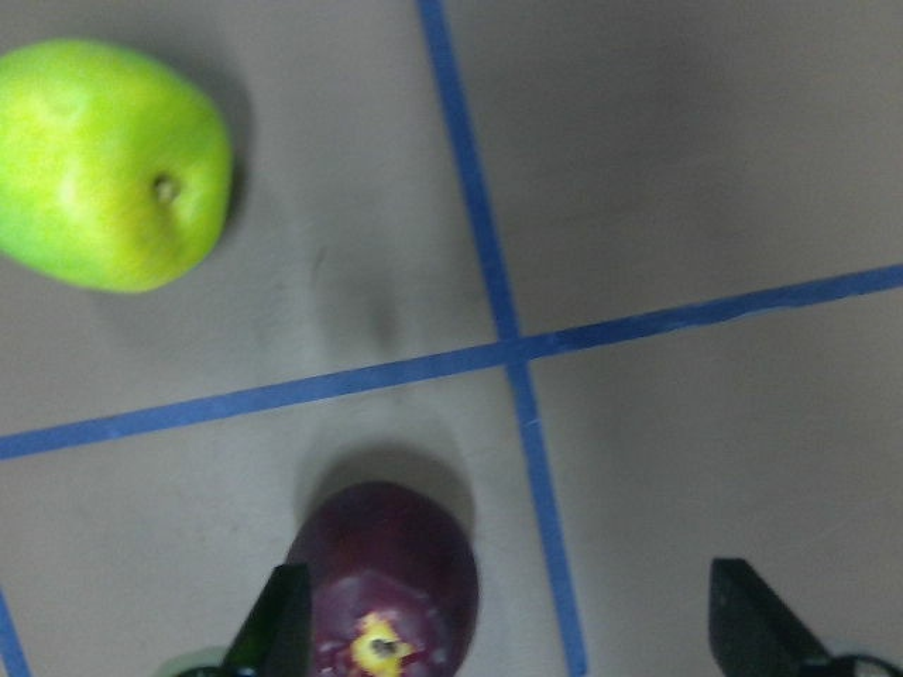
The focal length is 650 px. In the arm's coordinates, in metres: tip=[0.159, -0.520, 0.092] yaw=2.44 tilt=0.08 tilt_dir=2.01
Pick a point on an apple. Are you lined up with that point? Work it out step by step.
Apple: pixel (117, 148)
Going straight down, the gripper lands at: (471, 451)
Gap right in the image: about -0.104 m
Gap up in the image: about 0.110 m
Image right, in the arm's axes = (cos(yaw), sin(yaw)) = (cos(2.44), sin(2.44)) = (-0.764, 0.645)
Image up, in the arm's axes = (-sin(yaw), cos(yaw)) = (-0.645, -0.764)
Move = gap right * image right + gap up * image up = -0.104 * (-0.764, 0.645) + 0.110 * (-0.645, -0.764) = (0.009, -0.151) m
Target = tip + move = (0.159, -0.520) + (0.009, -0.151) = (0.168, -0.671) m
Length of the move = sqrt(0.009^2 + (-0.151)^2) = 0.151 m
Lined up (within 0.02 m)? 0.151 >= 0.02, so no
